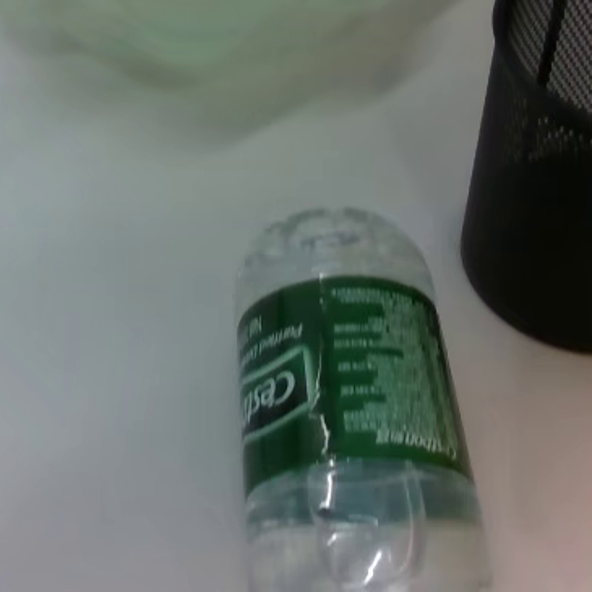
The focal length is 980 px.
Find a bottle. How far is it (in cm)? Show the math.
Location: (356, 463)
Edges: (242, 408), (455, 398)
Span in pixels = sqrt((455 - 242)**2 + (408 - 398)**2) = 213 px
Actual span ~ 5.6 cm
Depth = focal length * actual span / span in pixels = 980 * 5.6 / 213 = 25.8 cm
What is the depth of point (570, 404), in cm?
30.1
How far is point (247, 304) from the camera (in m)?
0.293
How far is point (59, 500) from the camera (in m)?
0.301
